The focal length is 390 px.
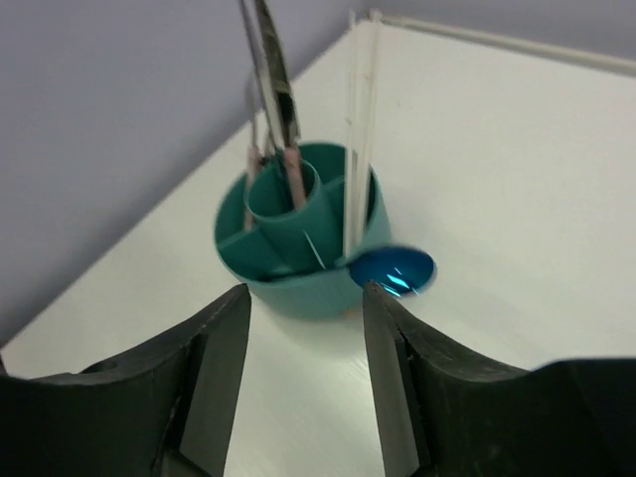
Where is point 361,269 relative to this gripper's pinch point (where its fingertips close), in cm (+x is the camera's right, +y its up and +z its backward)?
(3.1, 0.2, -9.3)

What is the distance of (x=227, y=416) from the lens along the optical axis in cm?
11.2

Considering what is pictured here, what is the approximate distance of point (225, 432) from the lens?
110 millimetres

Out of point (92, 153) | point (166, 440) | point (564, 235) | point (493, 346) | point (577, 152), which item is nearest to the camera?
point (166, 440)

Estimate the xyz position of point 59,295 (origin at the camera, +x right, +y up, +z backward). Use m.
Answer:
(-0.346, -0.072, -0.516)

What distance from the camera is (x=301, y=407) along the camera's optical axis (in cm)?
32.7

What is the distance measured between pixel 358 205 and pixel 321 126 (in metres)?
0.229

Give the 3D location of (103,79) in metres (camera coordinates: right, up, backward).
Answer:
(-0.242, 0.181, -0.435)

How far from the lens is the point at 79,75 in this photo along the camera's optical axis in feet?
1.369

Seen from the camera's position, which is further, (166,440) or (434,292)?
(434,292)

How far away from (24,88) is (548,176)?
0.524 meters

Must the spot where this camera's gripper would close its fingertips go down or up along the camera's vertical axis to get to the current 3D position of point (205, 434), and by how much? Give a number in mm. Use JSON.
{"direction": "down", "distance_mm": 26}

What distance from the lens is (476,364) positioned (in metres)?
0.074

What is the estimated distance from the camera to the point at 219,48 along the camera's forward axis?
510 millimetres

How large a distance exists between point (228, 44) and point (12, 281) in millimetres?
400

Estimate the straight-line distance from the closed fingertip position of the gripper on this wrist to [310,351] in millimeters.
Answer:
218

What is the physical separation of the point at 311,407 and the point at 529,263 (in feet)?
0.724

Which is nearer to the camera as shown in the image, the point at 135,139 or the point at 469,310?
the point at 469,310

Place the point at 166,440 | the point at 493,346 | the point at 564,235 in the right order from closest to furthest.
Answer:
the point at 166,440 < the point at 493,346 < the point at 564,235

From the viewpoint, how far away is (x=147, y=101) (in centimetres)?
47.9

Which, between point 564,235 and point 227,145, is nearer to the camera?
point 564,235

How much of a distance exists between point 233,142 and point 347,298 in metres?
0.324

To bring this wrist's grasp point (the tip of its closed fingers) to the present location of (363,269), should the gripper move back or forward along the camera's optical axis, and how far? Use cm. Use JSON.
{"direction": "forward", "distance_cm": 9.1}

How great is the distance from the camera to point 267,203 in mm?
336

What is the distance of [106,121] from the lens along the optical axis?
0.458 m

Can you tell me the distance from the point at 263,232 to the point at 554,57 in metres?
0.424

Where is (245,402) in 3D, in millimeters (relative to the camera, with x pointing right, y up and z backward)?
(-65, -142, -344)
